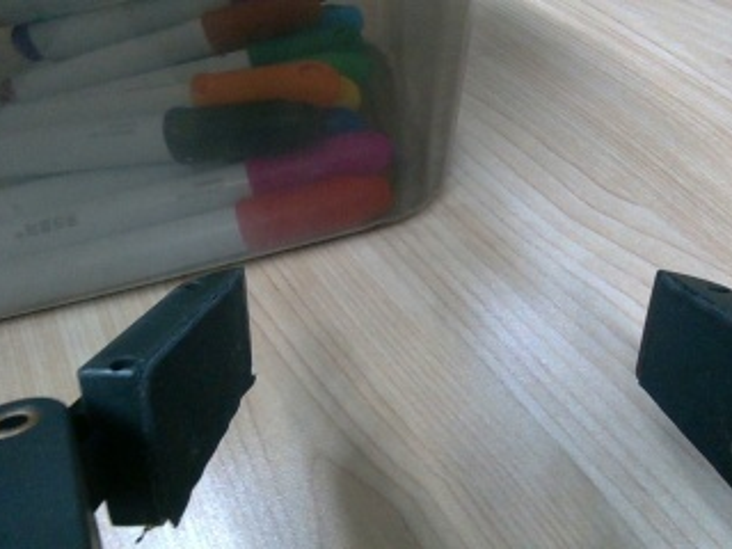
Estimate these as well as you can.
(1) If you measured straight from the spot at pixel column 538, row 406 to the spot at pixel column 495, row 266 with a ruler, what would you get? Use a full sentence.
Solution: The actual distance between the spot at pixel column 538, row 406 and the spot at pixel column 495, row 266 is close to 4.6 centimeters.
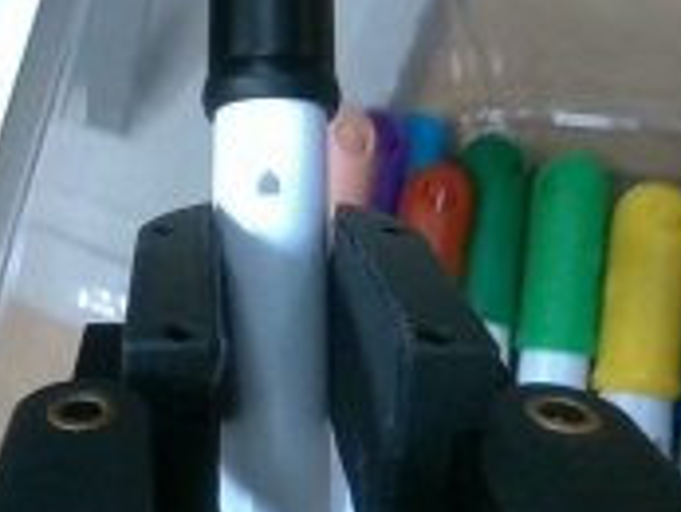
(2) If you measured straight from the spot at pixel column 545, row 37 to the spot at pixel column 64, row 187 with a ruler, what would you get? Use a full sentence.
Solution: The actual distance between the spot at pixel column 545, row 37 and the spot at pixel column 64, row 187 is close to 14.7 centimeters.
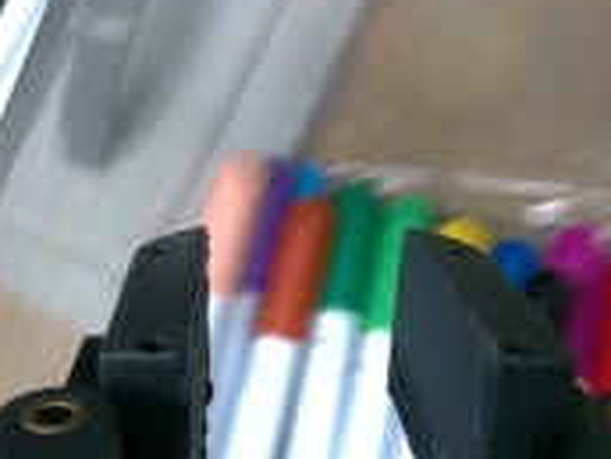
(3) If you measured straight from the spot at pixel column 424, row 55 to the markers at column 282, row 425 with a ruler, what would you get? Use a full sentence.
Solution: The actual distance between the spot at pixel column 424, row 55 and the markers at column 282, row 425 is close to 14.8 centimeters.
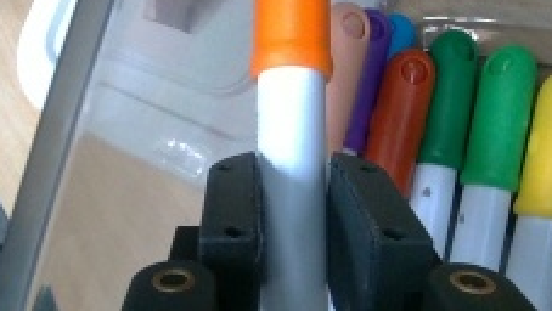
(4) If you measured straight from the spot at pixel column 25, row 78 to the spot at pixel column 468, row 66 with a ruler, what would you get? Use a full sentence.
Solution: The actual distance between the spot at pixel column 25, row 78 and the spot at pixel column 468, row 66 is close to 21.1 centimeters.
